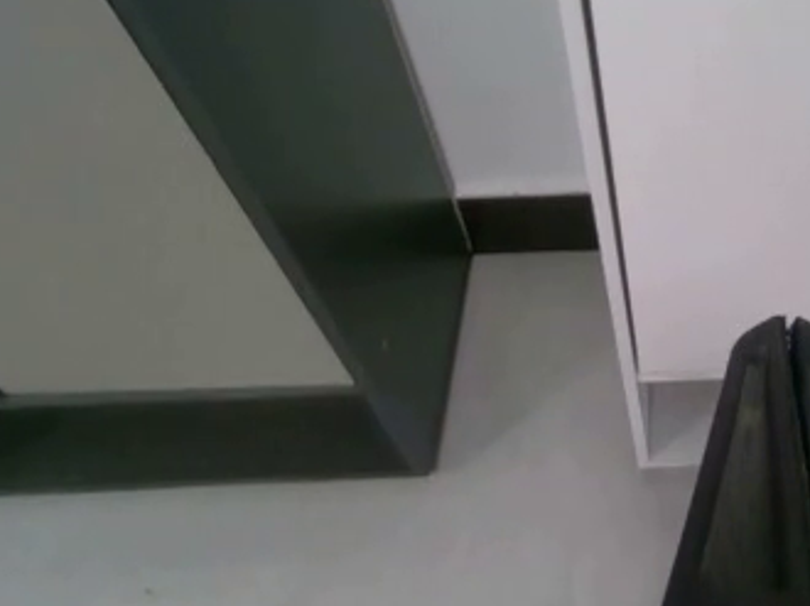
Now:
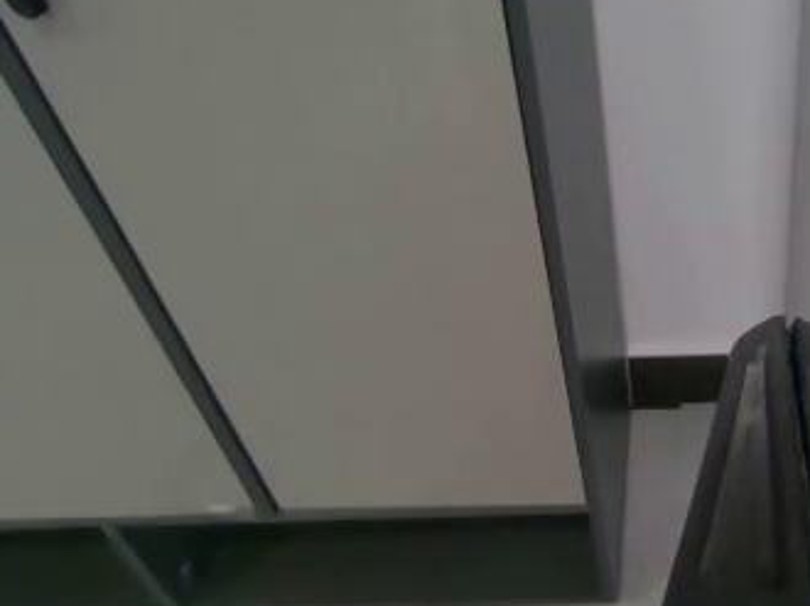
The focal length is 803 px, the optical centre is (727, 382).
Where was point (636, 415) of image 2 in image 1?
[479, 261]
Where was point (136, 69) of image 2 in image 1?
out of view
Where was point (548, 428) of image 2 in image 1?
[277, 309]
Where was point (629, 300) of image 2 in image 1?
[444, 137]
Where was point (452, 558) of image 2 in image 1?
[251, 431]
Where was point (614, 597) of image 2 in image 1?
[427, 469]
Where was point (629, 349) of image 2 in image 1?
[457, 189]
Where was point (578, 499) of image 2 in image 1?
[341, 379]
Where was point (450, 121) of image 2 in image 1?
out of view
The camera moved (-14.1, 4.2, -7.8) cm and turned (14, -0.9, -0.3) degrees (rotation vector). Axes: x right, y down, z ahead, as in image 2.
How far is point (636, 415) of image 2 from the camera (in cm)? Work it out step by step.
In image 1: (479, 261)
Lens distortion: small
With the camera's turn undone = (479, 261) rotated by (-14, 0.9, 0.3) degrees = (495, 457)
Parallax in x = 495 - 636 = -141 px
Pixels from centre = 495 - 727 = -232 px
Depth = (focal length * move right - pixels from centre * move ahead) / parallax = (803 * (-14.1) - (-232) * (-7.8)) / (-141) = (-11322.3 - 1809.6) / (-141) = -13131.9 / (-141) = 93.1 cm
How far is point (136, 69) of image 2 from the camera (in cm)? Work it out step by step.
In image 1: out of view, so can't triangulate
Estimated depth ~ 39.8 cm
